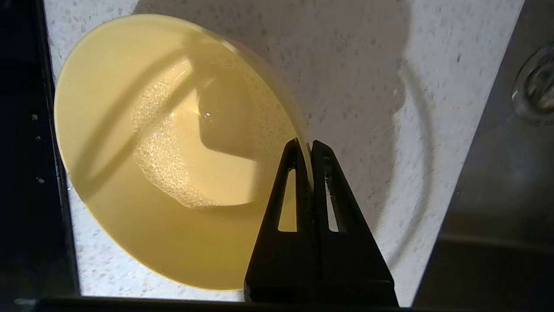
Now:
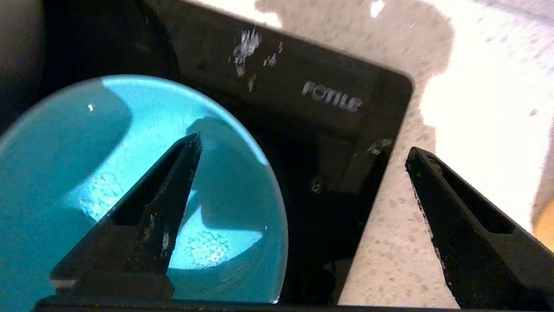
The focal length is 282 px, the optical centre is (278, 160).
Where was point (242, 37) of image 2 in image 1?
out of view
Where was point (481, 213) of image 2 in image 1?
on the gripper
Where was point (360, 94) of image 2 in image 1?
out of view
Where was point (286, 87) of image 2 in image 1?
out of view
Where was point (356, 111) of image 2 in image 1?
out of view
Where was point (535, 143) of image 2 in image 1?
out of view
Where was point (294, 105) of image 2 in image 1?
out of view
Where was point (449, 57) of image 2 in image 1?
out of view
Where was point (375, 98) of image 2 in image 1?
out of view
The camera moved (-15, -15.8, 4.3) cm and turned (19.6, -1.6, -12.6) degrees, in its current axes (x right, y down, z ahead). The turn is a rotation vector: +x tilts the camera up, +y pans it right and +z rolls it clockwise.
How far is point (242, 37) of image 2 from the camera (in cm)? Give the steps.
Match in image 1: out of view, so can't triangulate
Depth ~ 16.1 cm
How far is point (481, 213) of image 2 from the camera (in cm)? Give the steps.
Match in image 1: it moves with the camera, so can't triangulate
Depth ~ 8.2 cm
